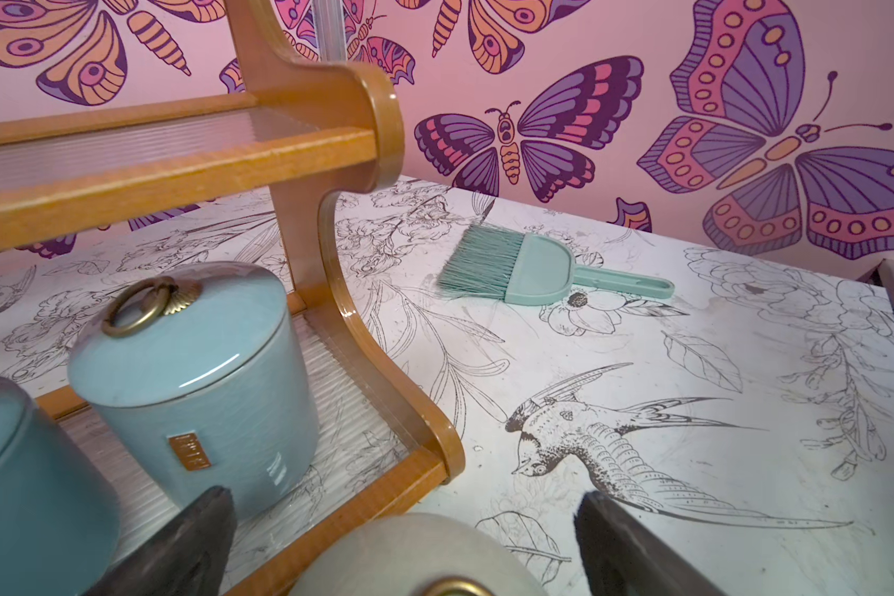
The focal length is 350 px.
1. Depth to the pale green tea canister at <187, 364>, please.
approximately 0.121 metres
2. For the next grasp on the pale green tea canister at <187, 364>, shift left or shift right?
left
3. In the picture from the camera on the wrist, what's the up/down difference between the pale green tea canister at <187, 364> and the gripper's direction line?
up by 0.018 metres
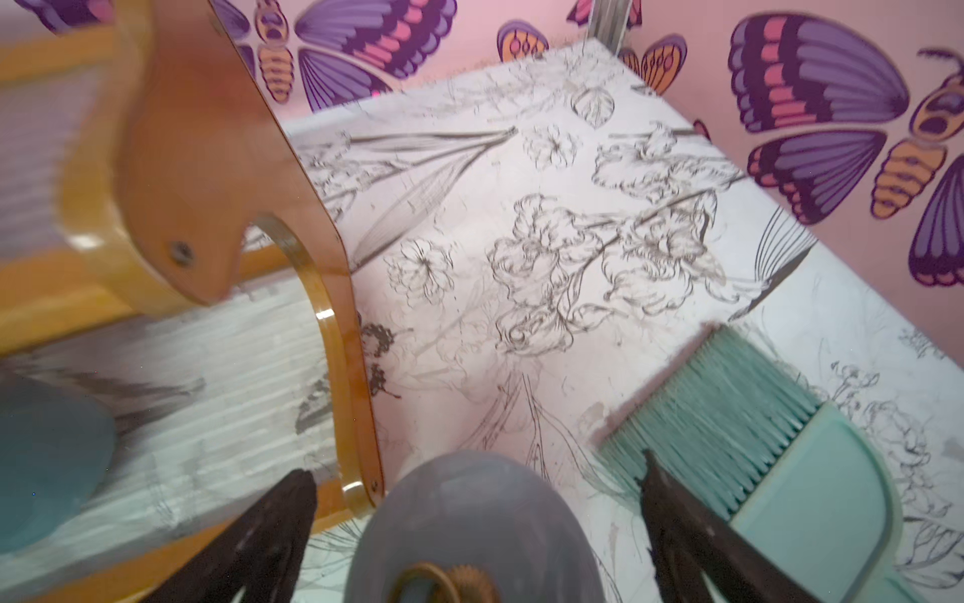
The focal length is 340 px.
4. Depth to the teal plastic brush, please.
approximately 0.184 metres
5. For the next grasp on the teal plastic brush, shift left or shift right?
right
